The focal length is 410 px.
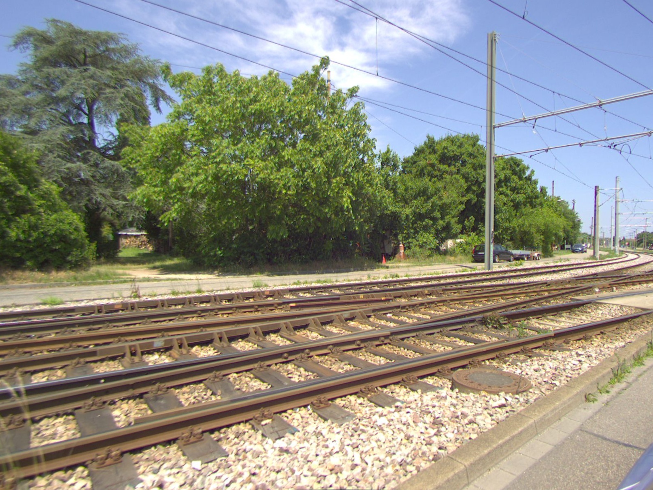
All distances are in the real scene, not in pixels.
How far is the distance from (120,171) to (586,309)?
83.6 feet

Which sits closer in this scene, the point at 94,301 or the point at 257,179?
the point at 94,301

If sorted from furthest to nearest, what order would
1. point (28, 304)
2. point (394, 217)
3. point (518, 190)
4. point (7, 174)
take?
1. point (518, 190)
2. point (394, 217)
3. point (7, 174)
4. point (28, 304)

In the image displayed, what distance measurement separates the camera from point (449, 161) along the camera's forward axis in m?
43.7

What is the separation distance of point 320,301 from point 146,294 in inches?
176

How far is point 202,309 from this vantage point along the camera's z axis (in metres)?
8.26

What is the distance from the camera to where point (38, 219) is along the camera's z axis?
14120mm

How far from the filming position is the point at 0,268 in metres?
14.0

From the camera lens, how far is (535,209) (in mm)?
40844

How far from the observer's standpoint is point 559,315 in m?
8.75

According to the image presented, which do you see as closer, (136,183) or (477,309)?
(477,309)

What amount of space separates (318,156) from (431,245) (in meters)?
14.5

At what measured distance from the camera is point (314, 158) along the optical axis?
18.3m

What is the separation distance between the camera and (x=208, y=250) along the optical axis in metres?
20.6

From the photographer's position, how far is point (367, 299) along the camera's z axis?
9760mm

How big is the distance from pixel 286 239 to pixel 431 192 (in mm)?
15725

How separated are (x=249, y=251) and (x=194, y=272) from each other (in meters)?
3.17

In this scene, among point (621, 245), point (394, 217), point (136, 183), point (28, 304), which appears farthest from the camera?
point (621, 245)

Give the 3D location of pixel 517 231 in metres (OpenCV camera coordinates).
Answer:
(18.58, -1.24, 38.69)

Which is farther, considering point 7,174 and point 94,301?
point 7,174

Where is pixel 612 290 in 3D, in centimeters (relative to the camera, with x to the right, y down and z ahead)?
(913, 140, 1258)

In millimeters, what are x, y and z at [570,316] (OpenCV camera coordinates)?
(5469, 1535, 8887)

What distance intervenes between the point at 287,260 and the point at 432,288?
9716 millimetres
